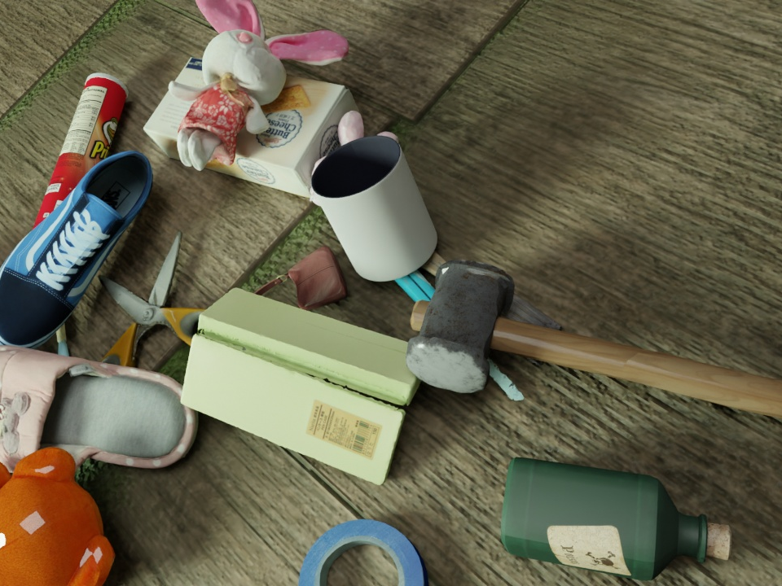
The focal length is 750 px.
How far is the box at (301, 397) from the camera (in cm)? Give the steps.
Edges: (190, 343), (404, 418)
Actual span parallel to the image plane ≈ 18.4 cm
Span in pixels = √((404 - 190)² + (418 - 343)²) = 227 px
Distance from the camera = focal length × actual span / span in pixels = 750 × 18.4 / 227 = 60.8 cm
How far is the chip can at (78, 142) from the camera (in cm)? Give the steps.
Edges: (94, 73), (39, 223)
Actual span parallel to the image plane ≈ 18.3 cm
Span in pixels = √((94 - 39)² + (223 - 73)²) = 160 px
Distance from the camera = focal length × actual span / span in pixels = 750 × 18.3 / 160 = 85.8 cm
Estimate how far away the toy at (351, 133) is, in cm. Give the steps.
Edges: (310, 200), (392, 132)
Actual span parallel to the image plane ≈ 10.1 cm
Span in pixels = √((392 - 310)² + (200 - 132)²) = 107 px
Distance from the camera = focal length × actual span / span in pixels = 750 × 10.1 / 107 = 70.8 cm
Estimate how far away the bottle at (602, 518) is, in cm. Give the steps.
Edges: (502, 505), (730, 540)
Actual span parallel to the image plane ≈ 14.9 cm
Span in pixels = √((730 - 502)² + (540 - 505)²) = 231 px
Distance from the camera = focal length × actual span / span in pixels = 750 × 14.9 / 231 = 48.4 cm
